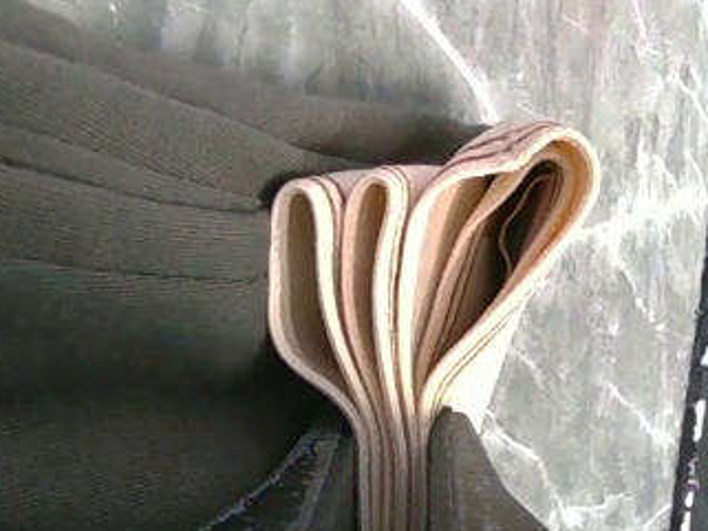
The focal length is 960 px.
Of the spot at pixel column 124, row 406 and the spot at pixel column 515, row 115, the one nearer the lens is the spot at pixel column 124, row 406.
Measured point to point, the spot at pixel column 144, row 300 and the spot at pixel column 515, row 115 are 0.101 m apart.
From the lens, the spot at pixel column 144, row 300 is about 0.116 m away.
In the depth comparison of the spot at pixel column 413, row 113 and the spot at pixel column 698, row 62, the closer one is the spot at pixel column 413, row 113.
